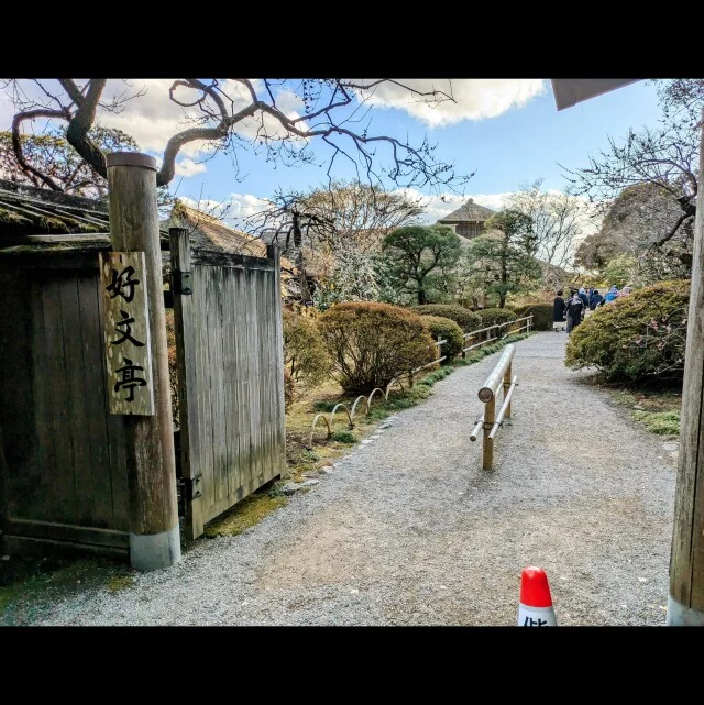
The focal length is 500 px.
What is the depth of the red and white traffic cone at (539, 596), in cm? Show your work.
Opposite edges: (537, 567), (536, 626)
Actual size ≈ 24.6 cm
Apparent size = √((537 − 536)² + (626 − 567)²) = 59 px
Depth = focal length × actual size ÷ apparent size = 500 × 24.6 ÷ 59 = 208.5 cm
